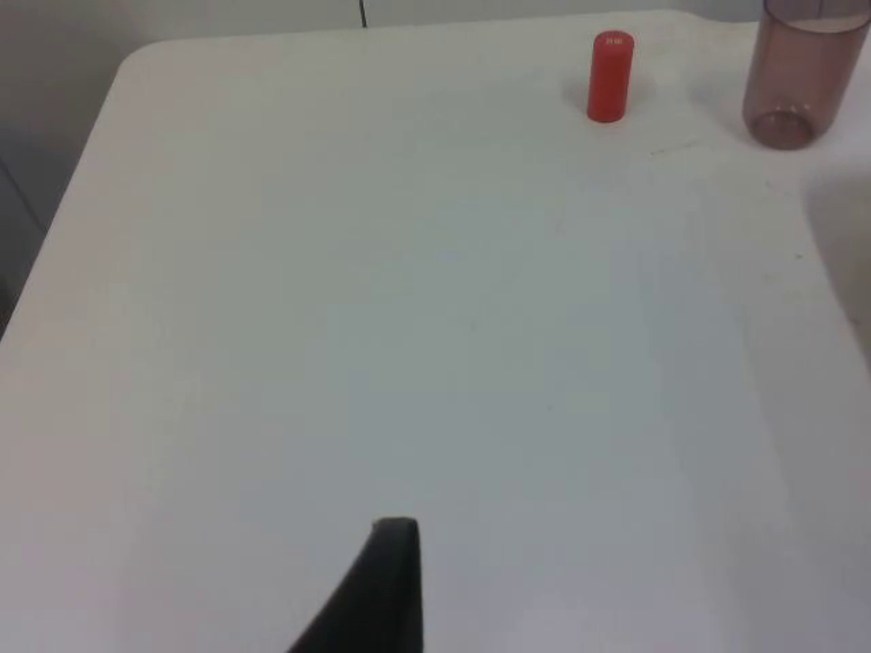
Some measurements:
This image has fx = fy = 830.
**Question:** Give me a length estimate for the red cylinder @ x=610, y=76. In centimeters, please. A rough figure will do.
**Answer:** 7

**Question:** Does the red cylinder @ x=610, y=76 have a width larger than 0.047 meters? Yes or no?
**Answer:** no

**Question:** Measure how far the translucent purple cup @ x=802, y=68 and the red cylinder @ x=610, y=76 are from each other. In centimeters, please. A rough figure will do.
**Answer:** 13

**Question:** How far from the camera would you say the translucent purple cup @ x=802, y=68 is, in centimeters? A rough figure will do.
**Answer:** 55

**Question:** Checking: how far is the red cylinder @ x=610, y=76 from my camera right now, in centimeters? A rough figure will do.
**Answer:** 61

